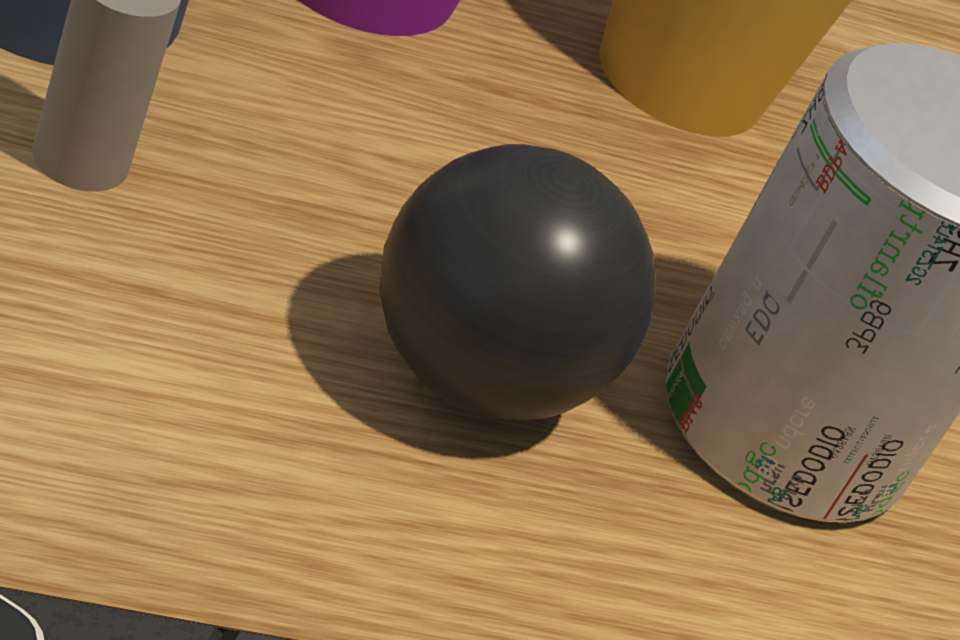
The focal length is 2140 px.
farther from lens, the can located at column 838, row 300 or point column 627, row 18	point column 627, row 18
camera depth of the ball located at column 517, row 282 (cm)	50.9
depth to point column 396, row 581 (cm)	50.4
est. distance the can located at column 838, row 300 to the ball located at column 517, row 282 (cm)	8.0
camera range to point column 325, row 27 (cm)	66.2
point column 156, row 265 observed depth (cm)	55.6
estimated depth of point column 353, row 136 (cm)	62.6
